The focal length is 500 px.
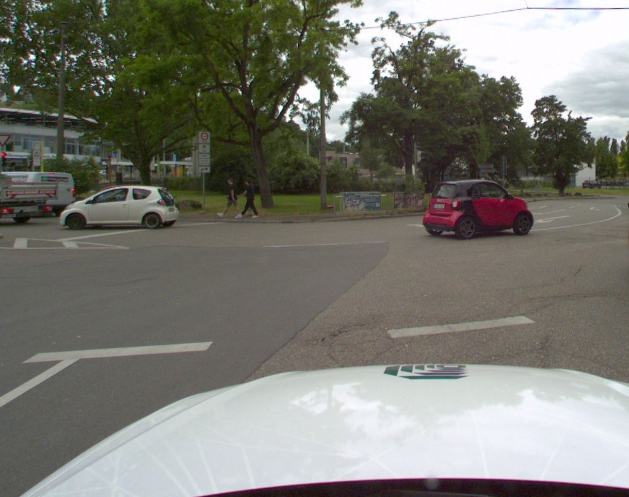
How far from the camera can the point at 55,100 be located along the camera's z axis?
125 ft

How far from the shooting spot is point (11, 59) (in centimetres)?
3876

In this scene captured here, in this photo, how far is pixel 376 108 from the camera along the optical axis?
28042 mm

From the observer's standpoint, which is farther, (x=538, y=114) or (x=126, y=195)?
(x=538, y=114)

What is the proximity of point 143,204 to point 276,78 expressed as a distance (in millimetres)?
11185

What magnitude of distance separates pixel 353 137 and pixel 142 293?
78.6 ft

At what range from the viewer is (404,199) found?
79.2 ft

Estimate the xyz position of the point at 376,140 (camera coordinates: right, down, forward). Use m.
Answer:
(3.70, -6.11, 28.19)

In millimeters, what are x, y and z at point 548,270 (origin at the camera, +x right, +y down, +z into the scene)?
(3764, 394, 7573)

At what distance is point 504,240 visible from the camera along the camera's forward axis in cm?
1177

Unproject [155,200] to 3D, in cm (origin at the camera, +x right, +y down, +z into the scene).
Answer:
(-504, -167, 1806)

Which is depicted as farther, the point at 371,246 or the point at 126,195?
the point at 126,195

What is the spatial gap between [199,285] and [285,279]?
1.22 m

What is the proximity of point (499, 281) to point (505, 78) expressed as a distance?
144 feet

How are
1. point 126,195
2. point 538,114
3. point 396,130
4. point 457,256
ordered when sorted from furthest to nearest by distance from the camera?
point 538,114
point 396,130
point 126,195
point 457,256

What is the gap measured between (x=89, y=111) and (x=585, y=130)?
5112 cm

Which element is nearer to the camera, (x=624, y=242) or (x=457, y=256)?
(x=457, y=256)

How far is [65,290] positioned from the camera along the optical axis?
808 cm

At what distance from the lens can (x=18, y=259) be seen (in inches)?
452

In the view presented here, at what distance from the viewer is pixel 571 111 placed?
172 ft

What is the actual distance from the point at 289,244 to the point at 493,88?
39.5 metres

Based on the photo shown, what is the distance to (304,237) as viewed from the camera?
1402 cm

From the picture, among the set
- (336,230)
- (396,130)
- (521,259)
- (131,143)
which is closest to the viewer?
(521,259)
